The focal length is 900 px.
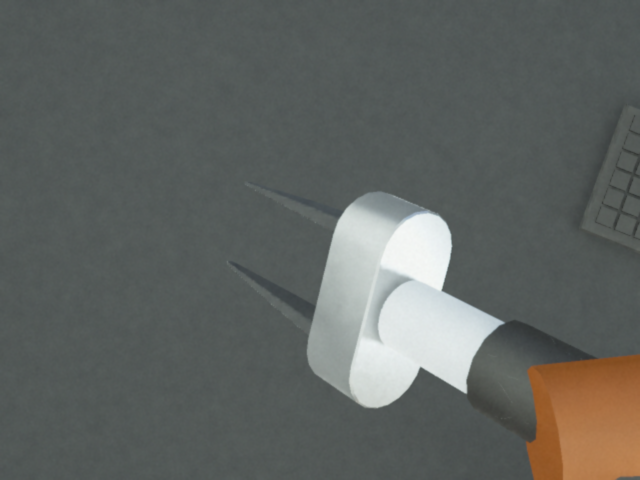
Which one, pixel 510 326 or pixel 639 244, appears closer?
pixel 510 326

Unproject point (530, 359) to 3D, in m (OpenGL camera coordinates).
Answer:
(0.097, -0.055, -0.417)

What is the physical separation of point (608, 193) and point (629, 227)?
3.7 cm

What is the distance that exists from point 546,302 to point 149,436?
0.391m

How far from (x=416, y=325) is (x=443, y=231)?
2.49 inches

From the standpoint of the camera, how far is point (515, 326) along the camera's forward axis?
1.441 feet

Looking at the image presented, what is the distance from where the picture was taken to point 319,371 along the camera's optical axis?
20.55 inches

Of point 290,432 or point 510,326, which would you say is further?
point 290,432

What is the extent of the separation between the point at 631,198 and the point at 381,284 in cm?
44.7

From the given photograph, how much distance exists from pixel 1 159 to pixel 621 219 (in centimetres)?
59.1

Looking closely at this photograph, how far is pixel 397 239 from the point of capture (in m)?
0.483

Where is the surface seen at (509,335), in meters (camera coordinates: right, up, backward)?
(0.091, -0.046, -0.432)

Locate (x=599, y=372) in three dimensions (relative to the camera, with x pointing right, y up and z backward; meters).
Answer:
(0.120, -0.057, -0.388)

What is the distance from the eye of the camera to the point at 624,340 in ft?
2.769

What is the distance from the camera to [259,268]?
2.799ft

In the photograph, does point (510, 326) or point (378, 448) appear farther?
point (378, 448)

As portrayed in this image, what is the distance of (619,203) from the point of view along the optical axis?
0.844 meters

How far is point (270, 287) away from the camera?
1.947ft

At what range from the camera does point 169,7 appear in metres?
0.888

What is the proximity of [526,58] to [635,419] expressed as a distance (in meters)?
0.574

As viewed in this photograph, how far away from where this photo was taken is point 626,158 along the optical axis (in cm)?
85.0
